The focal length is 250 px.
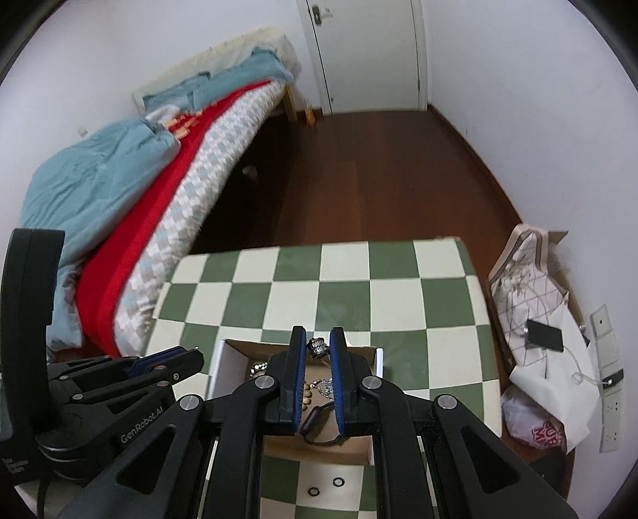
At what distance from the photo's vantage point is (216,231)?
1.151m

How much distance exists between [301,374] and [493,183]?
1.344 metres

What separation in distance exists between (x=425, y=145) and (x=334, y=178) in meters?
0.680

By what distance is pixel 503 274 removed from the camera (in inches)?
20.67

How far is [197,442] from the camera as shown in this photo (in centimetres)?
5.2

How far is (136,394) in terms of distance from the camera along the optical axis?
8.8cm

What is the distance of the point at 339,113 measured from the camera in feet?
5.884

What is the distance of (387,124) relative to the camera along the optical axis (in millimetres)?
1542

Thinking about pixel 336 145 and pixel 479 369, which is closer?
pixel 479 369

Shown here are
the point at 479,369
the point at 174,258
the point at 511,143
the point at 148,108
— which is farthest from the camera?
the point at 148,108

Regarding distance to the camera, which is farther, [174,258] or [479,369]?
[174,258]

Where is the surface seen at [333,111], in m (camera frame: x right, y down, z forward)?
(0.133, -1.374, 1.793)

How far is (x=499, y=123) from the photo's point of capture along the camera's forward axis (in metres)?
0.759

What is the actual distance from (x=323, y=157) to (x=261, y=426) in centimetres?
149.2

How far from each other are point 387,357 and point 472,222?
3.031 ft

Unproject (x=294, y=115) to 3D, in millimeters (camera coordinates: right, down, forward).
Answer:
(-198, -1326, 1794)

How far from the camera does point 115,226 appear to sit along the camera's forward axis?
0.505 metres

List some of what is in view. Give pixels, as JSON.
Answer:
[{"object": "silver chain", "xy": [318, 346]}]
